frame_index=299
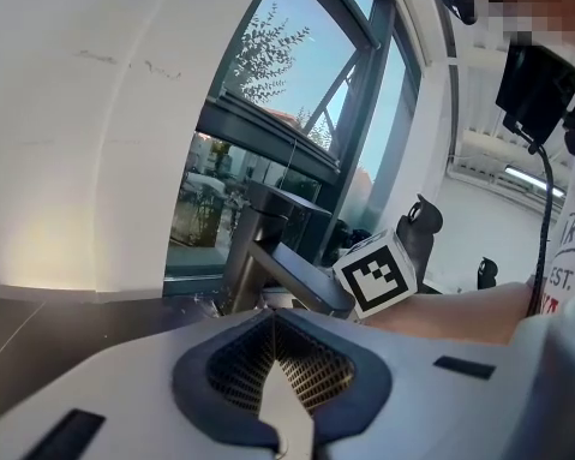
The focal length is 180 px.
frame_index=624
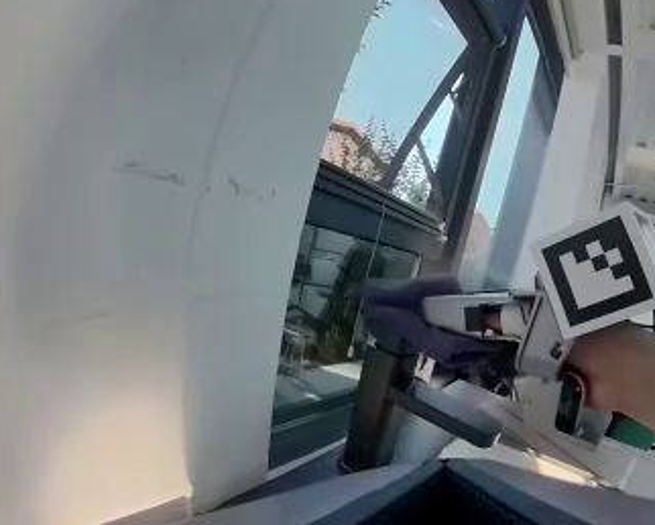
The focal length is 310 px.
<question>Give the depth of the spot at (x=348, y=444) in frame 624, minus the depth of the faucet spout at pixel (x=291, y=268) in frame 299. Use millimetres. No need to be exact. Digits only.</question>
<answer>150</answer>
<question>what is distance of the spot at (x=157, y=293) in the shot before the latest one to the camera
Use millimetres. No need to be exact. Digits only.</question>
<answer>232</answer>
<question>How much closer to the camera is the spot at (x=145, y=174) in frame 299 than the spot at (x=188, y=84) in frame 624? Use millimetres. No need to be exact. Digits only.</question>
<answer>48</answer>
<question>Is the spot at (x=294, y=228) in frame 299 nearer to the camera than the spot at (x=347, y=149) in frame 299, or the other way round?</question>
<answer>spot at (x=347, y=149) in frame 299</answer>
